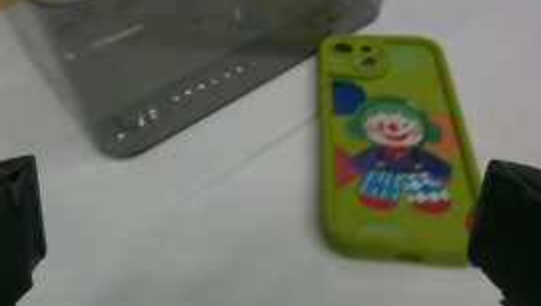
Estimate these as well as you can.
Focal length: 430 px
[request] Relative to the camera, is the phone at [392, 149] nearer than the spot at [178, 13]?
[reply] no
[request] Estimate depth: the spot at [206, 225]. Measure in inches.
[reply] 8
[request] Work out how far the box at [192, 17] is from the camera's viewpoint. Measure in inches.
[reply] 8
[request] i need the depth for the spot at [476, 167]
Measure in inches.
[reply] 9
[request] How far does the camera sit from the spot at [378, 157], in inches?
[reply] 9
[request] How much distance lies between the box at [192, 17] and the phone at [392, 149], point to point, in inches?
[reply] 5
